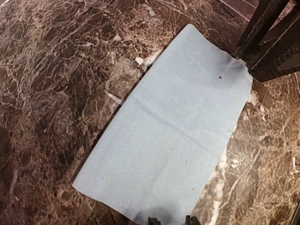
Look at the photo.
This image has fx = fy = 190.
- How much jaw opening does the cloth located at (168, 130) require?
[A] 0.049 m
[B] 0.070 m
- B
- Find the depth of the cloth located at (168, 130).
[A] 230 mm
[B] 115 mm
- B
